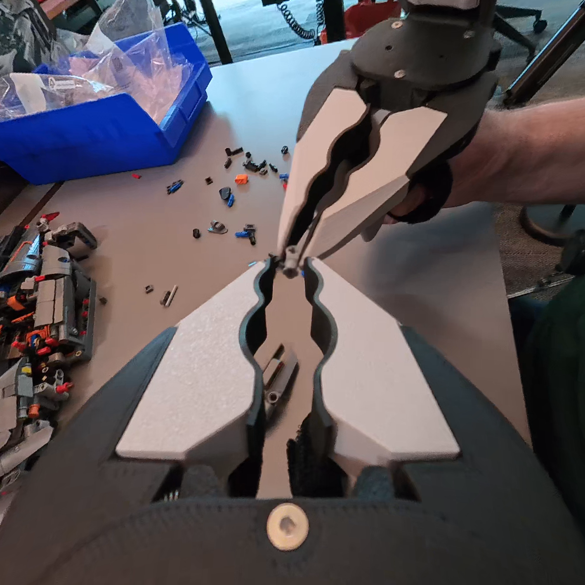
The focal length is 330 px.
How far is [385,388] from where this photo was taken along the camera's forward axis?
0.249ft

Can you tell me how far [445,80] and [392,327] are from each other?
14.3 centimetres

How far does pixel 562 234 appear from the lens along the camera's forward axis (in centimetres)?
106.8

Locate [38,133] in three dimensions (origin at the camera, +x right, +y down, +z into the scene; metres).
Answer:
(-0.339, -0.211, 0.442)

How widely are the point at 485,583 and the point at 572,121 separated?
30.2cm

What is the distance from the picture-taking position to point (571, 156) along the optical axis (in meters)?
0.243

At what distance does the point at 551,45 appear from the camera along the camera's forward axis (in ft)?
1.284

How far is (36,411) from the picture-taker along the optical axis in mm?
252

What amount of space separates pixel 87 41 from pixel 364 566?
2.350 feet

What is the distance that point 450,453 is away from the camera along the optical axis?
0.063 metres

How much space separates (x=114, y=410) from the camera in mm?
70

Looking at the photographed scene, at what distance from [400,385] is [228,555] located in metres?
0.048

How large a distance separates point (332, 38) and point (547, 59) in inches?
55.14

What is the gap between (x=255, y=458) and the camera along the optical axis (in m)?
0.217

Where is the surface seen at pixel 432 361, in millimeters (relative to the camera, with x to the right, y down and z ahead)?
(35, 17, 83)

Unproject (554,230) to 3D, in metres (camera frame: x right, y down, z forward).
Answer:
(0.845, -0.198, 1.084)

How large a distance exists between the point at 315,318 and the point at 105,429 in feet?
0.204

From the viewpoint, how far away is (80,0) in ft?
6.331
